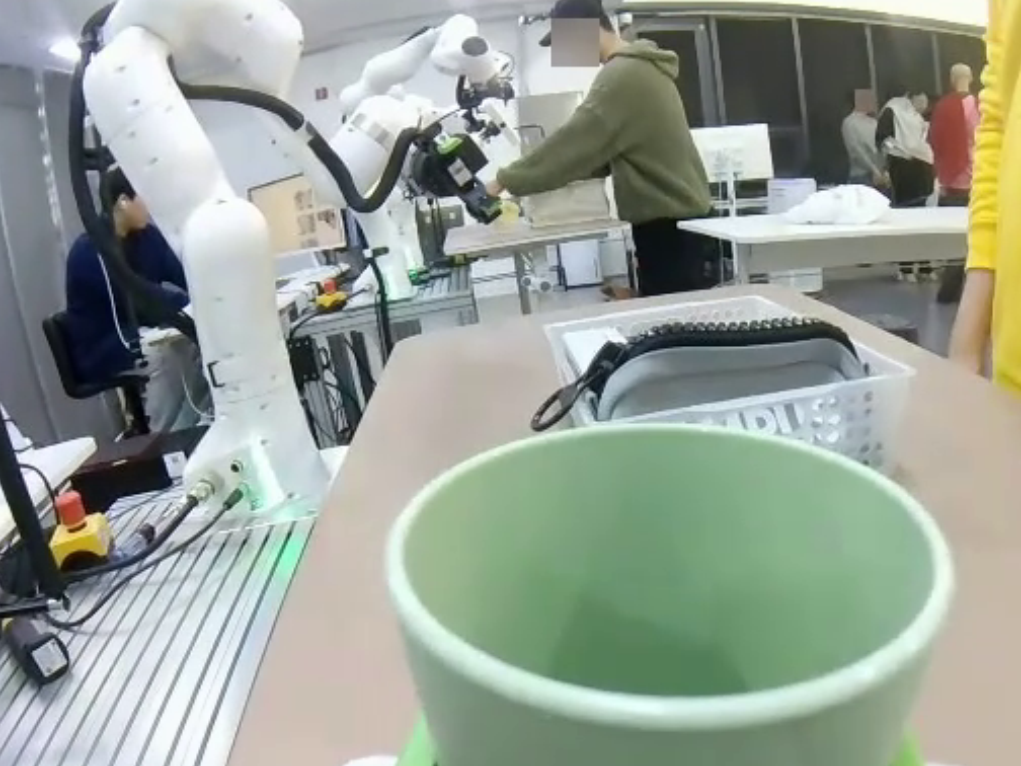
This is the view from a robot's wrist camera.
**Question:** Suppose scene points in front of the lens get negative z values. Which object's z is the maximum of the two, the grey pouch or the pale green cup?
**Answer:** the pale green cup

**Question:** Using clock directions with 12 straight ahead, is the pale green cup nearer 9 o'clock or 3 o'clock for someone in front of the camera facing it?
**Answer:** 9 o'clock

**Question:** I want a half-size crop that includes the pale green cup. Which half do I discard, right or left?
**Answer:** left

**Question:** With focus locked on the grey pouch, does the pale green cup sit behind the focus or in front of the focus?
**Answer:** in front of the focus

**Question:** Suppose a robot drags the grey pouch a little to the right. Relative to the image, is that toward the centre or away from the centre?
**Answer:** away from the centre

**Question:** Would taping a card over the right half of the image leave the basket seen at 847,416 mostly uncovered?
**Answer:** no

